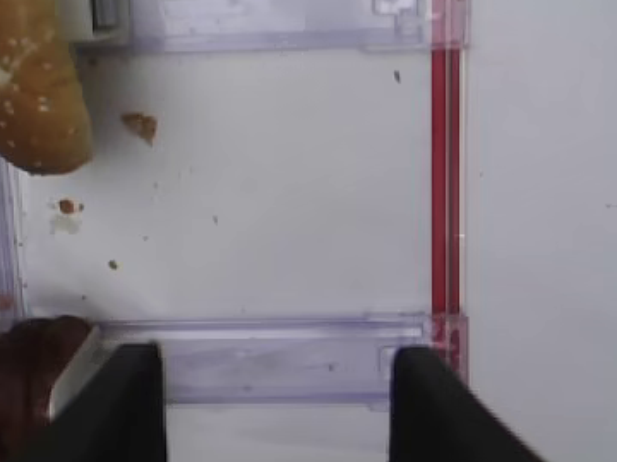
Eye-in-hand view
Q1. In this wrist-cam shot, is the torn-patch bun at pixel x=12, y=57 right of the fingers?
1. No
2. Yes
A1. 1. No

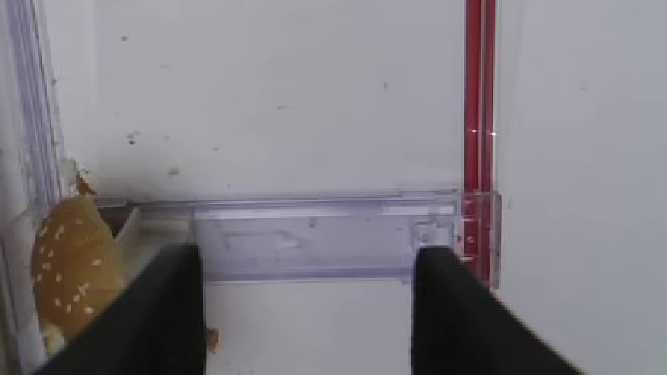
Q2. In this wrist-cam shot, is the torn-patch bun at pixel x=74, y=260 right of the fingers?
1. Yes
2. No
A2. 2. No

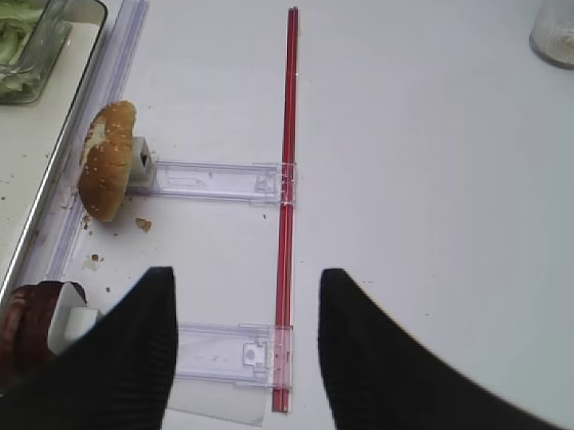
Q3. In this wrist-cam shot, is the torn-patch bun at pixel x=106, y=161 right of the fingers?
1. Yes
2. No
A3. 2. No

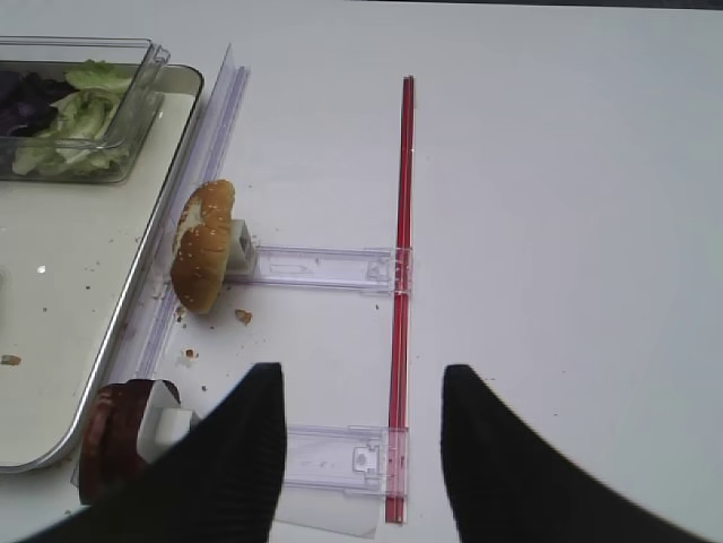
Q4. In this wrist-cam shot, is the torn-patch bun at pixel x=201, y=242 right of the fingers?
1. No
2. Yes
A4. 1. No

